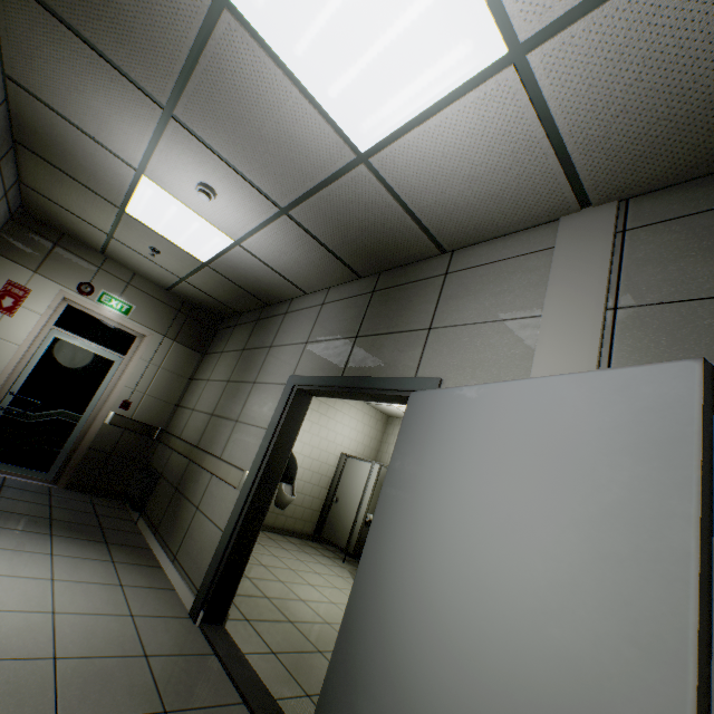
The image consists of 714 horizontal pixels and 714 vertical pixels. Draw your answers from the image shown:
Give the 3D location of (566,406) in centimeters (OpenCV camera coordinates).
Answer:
(76, 18, 130)

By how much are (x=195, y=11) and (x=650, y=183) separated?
249 centimetres

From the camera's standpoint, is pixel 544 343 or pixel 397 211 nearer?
pixel 544 343

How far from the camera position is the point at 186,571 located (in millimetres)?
3371

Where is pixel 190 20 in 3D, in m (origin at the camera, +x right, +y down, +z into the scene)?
(-0.87, -1.76, 1.86)

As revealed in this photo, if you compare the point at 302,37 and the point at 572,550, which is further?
the point at 302,37

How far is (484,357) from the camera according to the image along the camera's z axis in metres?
2.15

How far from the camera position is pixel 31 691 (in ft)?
5.73

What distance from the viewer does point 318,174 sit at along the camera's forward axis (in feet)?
8.33

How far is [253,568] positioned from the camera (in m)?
4.67

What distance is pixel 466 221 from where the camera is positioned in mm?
2477

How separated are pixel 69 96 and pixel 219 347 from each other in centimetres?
369

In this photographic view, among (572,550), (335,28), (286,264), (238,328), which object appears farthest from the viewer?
(238,328)

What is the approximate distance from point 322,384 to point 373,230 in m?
1.37

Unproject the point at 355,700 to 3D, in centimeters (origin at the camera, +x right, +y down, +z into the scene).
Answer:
(-1, 149, 155)

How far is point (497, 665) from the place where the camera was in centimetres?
112

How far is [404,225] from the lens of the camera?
107 inches

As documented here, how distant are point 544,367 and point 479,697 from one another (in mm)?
1364

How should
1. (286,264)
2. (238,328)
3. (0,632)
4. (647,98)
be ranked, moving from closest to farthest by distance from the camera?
(647,98), (0,632), (286,264), (238,328)

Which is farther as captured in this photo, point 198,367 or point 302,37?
point 198,367

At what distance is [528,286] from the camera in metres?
2.17

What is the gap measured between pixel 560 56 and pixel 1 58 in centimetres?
366

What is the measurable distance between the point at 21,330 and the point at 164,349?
1775mm
